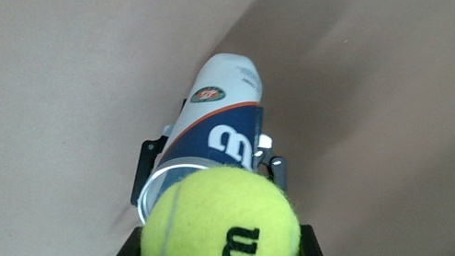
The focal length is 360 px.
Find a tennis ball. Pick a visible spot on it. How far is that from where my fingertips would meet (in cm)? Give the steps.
Where the fingertips would meet: at (223, 239), depth ≈ 16.4 cm
Tennis ball: at (221, 238), depth ≈ 12.0 cm
Forward = object depth - fingertip depth = 12.0 - 16.4 = -4.4 cm
Right of the fingertips ≈ 0.2 cm
Down from the fingertips ≈ -1.7 cm
Total distance = sqrt(forward^2 + right^2 + down^2) = sqrt((-4.4)^2 + 0.2^2 + (-1.7)^2) = 4.7 cm
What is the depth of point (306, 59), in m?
0.396
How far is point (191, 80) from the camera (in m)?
0.401
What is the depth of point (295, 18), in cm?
37.2
